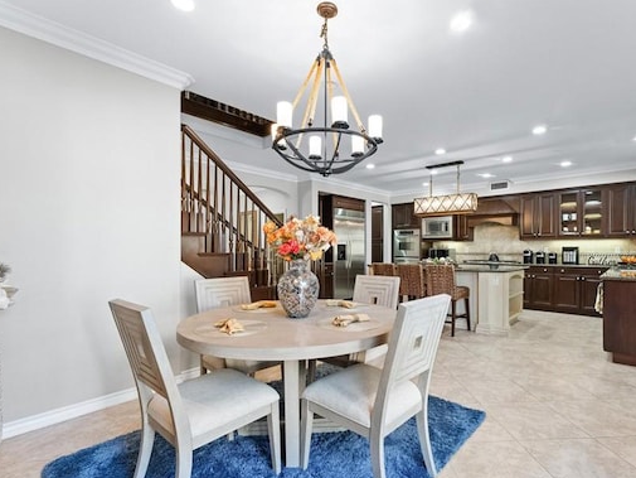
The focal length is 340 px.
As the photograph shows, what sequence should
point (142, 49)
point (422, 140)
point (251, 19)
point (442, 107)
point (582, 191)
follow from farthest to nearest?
point (582, 191), point (422, 140), point (442, 107), point (142, 49), point (251, 19)

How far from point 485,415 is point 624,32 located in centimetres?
272

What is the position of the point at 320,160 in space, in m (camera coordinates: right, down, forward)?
(0.03, -0.56, 2.49)

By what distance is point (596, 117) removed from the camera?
3427mm

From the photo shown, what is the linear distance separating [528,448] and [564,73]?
2.77m

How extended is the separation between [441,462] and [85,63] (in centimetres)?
351

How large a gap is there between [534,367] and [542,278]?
3530mm

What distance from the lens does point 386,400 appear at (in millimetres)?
1444

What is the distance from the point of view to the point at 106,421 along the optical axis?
8.08ft

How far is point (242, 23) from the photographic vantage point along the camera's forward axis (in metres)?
2.25

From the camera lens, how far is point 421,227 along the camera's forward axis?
794cm

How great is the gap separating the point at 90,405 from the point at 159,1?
8.93ft

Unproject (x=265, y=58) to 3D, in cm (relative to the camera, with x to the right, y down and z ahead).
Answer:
(-38, -134, 264)

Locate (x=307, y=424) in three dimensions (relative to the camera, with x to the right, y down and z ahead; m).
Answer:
(-0.04, 0.97, 1.78)

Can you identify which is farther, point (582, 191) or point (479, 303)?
point (582, 191)

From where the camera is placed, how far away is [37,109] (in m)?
2.46

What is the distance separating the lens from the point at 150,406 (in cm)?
166

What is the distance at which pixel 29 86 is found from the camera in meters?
2.44

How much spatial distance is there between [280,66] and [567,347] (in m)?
4.33

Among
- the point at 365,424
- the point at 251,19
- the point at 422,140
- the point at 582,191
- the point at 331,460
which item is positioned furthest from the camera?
the point at 582,191

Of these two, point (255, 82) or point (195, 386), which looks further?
point (255, 82)

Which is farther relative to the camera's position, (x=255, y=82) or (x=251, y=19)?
(x=255, y=82)

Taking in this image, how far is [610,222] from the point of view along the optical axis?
5430mm
